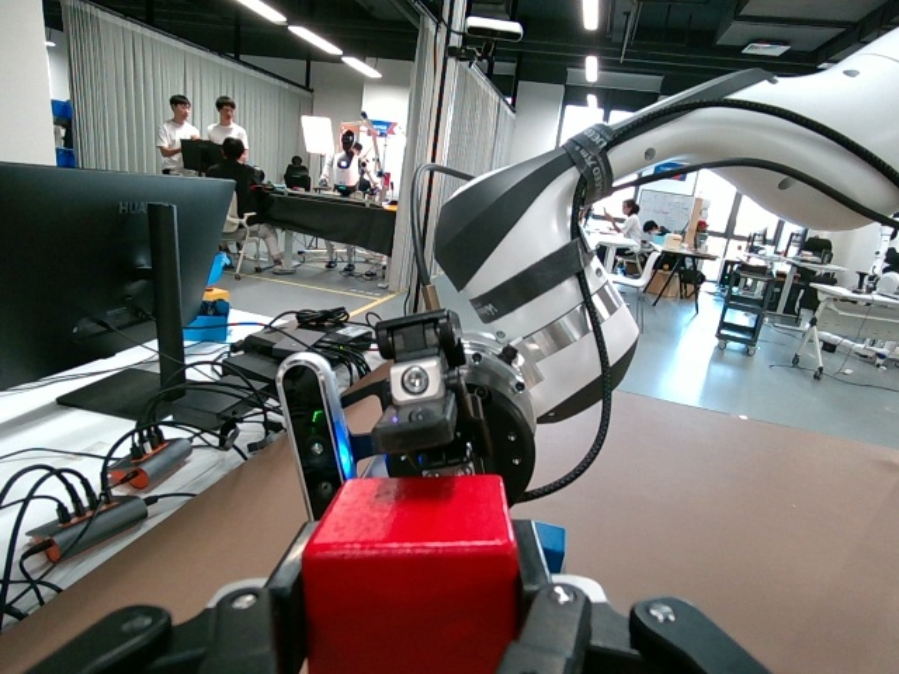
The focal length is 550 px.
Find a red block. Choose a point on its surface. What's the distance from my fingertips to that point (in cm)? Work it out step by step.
Where the fingertips would meet: pixel (420, 549), depth ~ 16.4 cm
Red block: pixel (410, 558), depth ~ 13.1 cm
Forward = object depth - fingertip depth = 13.1 - 16.4 = -3.3 cm
Right of the fingertips ~ 0.0 cm
Down from the fingertips ~ -1.0 cm
Straight-line distance = sqrt(forward**2 + right**2 + down**2) = sqrt((-3.3)**2 + 0.0**2 + (-1.0)**2) = 3.4 cm
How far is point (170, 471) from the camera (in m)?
0.75
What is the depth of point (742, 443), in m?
1.12
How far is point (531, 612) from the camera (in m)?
0.11
